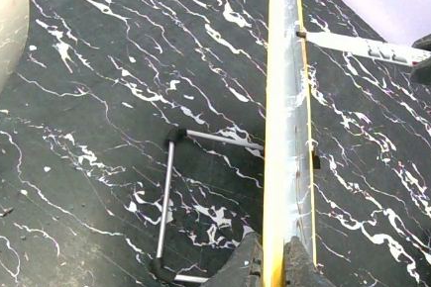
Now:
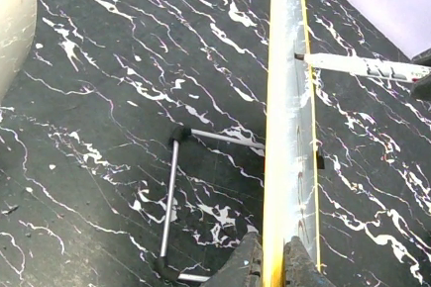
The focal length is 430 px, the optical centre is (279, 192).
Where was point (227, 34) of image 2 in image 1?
[222, 34]
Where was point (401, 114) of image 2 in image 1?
[397, 113]
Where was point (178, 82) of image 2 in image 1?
[173, 83]
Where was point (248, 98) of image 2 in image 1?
[243, 98]
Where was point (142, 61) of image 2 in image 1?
[136, 63]
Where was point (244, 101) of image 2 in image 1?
[239, 101]
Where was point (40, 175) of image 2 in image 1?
[34, 178]
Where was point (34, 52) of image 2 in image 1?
[27, 54]
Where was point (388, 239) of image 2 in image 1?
[385, 239]
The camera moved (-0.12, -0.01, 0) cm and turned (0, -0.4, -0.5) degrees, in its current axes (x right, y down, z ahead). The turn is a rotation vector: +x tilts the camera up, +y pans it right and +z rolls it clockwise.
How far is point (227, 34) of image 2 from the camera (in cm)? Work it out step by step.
In image 1: (222, 34)
Lens distortion: small
With the camera's turn undone = (222, 34) rotated by (0, 0.4, 0.5) degrees = (226, 34)
Shift in x = 226 - 227 = -1 px, too small to triangulate
Depth ≈ 52.8 cm
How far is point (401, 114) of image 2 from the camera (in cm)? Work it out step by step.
In image 1: (397, 113)
Lens distortion: small
With the camera's turn undone = (397, 113) rotated by (0, 0.4, 0.5) degrees = (401, 114)
Shift in x = 401 - 401 = 0 px, too small to triangulate
Depth ≈ 65.3 cm
